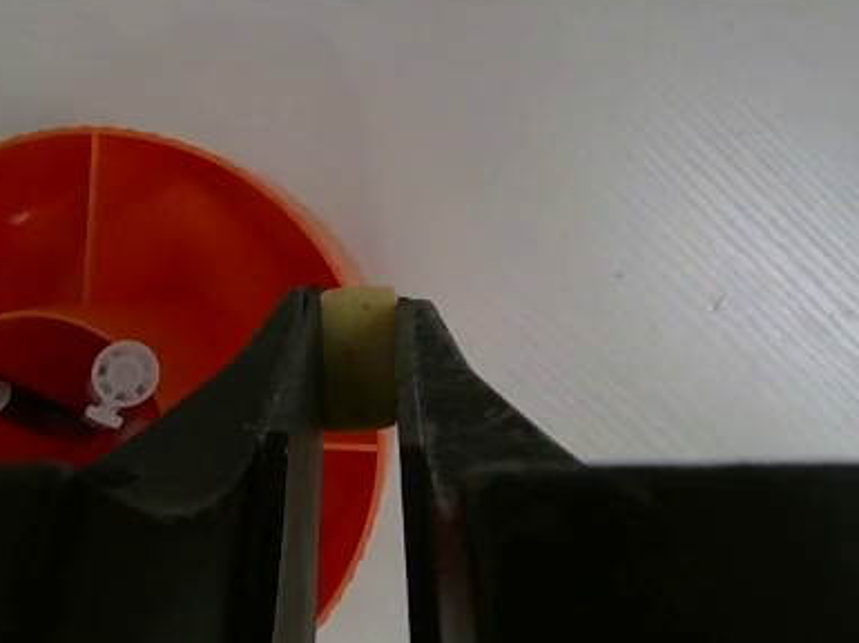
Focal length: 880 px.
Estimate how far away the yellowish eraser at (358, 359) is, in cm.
14.2
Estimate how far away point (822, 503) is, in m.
0.033
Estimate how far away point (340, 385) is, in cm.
13.6
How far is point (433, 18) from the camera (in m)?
0.301
